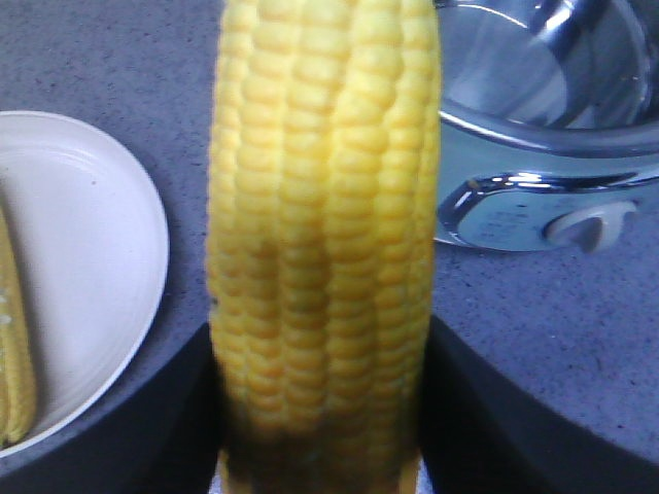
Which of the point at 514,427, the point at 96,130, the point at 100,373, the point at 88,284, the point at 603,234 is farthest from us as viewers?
the point at 96,130

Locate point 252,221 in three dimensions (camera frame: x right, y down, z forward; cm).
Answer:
(-1.1, -0.1, 8.4)

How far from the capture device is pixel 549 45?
0.354 metres

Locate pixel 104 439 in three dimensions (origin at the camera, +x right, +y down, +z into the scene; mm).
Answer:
(-29, 29, 69)

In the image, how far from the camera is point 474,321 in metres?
0.302

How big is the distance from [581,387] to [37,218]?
335 millimetres

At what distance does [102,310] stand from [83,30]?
21.4 centimetres

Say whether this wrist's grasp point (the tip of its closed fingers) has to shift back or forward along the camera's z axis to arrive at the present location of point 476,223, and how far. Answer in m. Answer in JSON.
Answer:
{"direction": "forward", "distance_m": 0.141}

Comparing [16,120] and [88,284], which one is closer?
[88,284]

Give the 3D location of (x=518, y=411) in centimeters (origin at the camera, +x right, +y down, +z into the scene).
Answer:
(2.9, 2.7, 7.5)

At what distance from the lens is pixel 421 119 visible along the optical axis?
8.3cm

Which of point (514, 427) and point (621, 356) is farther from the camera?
point (621, 356)

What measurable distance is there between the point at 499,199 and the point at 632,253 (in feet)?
0.485

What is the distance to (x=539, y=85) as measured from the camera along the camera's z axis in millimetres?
349

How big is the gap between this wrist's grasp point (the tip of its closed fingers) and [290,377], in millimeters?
33

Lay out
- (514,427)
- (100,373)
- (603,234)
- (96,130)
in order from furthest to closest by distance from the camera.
(96,130) > (100,373) > (603,234) > (514,427)

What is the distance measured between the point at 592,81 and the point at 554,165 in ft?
0.513

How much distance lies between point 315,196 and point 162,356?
244mm

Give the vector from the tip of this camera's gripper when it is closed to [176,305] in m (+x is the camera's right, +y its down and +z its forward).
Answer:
(-0.084, 0.017, 0.182)

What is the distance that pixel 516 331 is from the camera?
0.301m

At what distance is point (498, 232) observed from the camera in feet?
0.863

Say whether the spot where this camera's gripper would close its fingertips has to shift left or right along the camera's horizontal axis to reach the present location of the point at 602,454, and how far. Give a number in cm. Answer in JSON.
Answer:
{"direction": "right", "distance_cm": 3.5}

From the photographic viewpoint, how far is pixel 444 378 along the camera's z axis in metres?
0.088

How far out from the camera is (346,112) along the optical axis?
0.261 feet

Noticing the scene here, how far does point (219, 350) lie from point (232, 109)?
44 mm

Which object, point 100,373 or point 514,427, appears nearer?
point 514,427

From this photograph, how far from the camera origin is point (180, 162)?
336 millimetres
